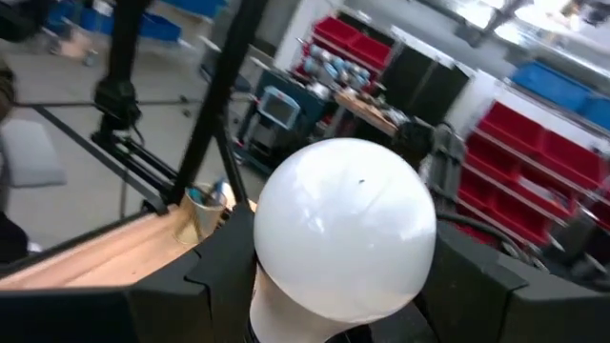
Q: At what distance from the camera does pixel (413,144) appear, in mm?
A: 486 mm
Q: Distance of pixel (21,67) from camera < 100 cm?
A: no
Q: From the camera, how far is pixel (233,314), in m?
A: 0.084 m
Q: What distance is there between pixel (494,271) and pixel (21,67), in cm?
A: 335.8 cm
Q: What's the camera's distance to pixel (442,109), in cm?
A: 360.6 cm
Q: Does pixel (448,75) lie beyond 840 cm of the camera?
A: no
